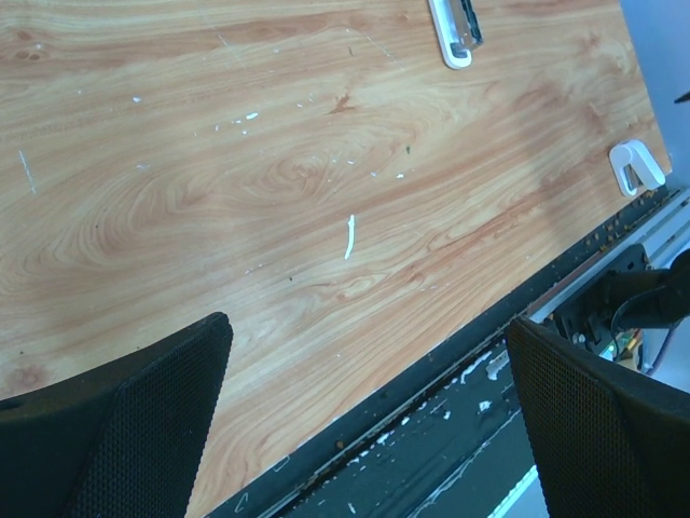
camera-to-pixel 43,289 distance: 24.4 centimetres
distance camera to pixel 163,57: 28.9 centimetres
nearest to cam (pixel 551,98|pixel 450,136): pixel 450,136
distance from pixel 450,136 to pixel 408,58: 7.5 centimetres
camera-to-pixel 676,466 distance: 6.4 centimetres
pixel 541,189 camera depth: 47.0 centimetres
